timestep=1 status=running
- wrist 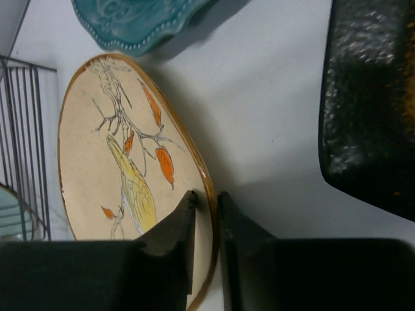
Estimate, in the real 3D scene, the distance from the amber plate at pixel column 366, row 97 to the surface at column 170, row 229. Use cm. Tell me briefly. Close to 7.7 cm.
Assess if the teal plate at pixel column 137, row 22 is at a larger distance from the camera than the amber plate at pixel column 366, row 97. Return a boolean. true
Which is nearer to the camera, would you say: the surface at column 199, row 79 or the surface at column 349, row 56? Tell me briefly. That would be the surface at column 349, row 56.
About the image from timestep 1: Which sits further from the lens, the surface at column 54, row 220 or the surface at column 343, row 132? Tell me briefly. The surface at column 54, row 220 is farther.
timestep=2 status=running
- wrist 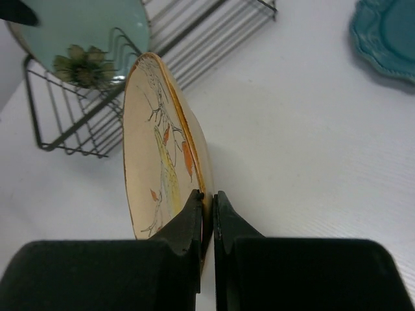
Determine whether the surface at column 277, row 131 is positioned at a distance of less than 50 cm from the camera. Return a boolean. true
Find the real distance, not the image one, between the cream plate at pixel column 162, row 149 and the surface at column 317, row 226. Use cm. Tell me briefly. Close to 18.1 cm.
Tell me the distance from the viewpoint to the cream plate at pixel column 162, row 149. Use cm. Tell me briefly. Maybe 22.0 cm.
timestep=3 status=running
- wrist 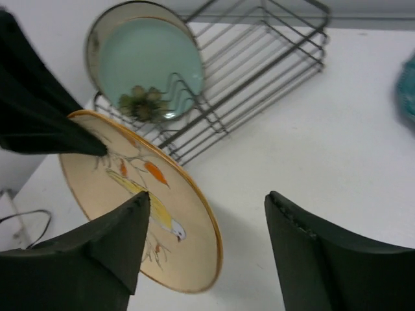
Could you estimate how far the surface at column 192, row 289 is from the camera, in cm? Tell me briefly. I'd estimate 24.2 cm.
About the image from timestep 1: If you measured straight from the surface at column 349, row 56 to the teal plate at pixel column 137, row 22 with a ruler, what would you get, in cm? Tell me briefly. Around 12.0 cm, point to point.
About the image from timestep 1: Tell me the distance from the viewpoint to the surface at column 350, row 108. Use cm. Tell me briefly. 8.1 cm.
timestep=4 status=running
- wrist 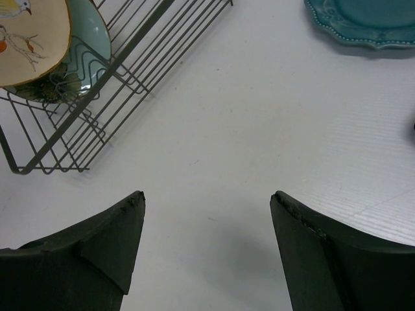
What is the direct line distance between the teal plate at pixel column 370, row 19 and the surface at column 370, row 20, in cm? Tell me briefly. My estimate is 0.1 cm.
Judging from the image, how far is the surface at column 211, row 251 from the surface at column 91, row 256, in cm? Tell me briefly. Around 24.3 cm, point to point.
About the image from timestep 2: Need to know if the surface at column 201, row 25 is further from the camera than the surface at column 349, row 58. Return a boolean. true
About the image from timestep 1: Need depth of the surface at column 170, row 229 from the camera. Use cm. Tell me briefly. Roughly 9.0 cm from the viewpoint.
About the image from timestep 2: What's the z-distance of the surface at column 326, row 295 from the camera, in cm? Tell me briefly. Around 3.0 cm.
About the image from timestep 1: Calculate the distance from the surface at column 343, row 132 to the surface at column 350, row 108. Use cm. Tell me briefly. Roughly 0.8 cm in a straight line.
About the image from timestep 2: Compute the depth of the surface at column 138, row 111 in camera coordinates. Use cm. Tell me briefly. About 24.9 cm from the camera.
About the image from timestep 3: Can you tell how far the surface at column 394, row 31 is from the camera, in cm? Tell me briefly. Looks like 39.8 cm.
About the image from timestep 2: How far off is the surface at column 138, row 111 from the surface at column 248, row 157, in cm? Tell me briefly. Just about 15.2 cm.
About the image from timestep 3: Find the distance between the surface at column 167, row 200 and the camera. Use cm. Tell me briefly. About 21.9 cm from the camera.
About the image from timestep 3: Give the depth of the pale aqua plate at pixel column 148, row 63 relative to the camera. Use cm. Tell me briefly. Estimated at 46.6 cm.
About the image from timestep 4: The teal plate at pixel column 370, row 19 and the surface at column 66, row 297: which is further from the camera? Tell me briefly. The teal plate at pixel column 370, row 19 is the more distant one.
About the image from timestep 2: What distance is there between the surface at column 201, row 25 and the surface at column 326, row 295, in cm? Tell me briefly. Approximately 50.3 cm.
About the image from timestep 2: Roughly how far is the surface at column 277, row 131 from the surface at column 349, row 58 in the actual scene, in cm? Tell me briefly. It's about 13.1 cm.
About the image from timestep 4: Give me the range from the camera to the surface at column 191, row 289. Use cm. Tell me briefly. 30.4 cm, roughly.
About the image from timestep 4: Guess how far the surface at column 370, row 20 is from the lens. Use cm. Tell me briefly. Estimated at 29.4 cm.
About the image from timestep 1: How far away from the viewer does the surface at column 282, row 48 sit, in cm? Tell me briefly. About 11.2 cm from the camera.
